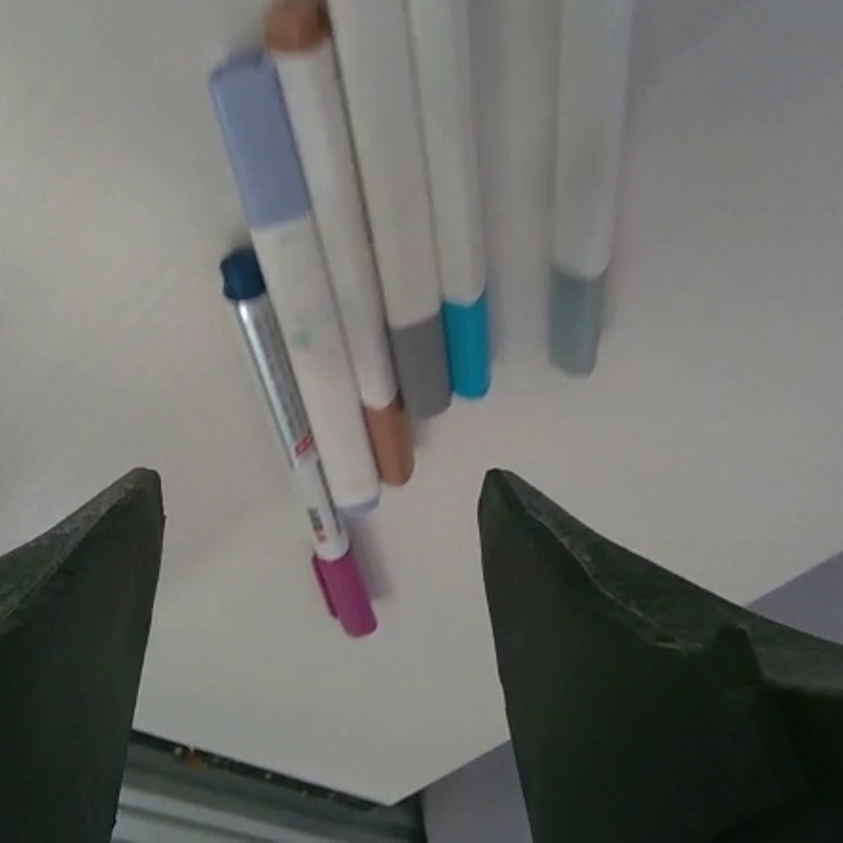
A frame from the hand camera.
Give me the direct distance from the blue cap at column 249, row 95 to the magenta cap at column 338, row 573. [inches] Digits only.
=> 5.7
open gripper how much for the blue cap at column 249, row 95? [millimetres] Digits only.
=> 12
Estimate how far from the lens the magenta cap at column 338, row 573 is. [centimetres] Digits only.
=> 24.3
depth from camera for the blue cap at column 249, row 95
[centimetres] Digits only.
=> 14.7
